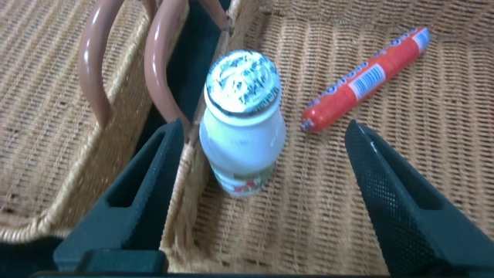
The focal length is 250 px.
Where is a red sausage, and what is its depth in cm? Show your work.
Position in the image: (363, 77)
Edges: (357, 67), (374, 90)
Apparent span = √((374 − 357)² + (90 − 67)²) = 29 px
Physical span ≈ 2.9 cm
Depth = focal length × physical span / apparent span = 250 × 2.9 / 29 = 25.0 cm
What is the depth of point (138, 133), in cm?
25.6
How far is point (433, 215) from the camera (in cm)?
7.9
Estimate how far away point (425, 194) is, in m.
0.088
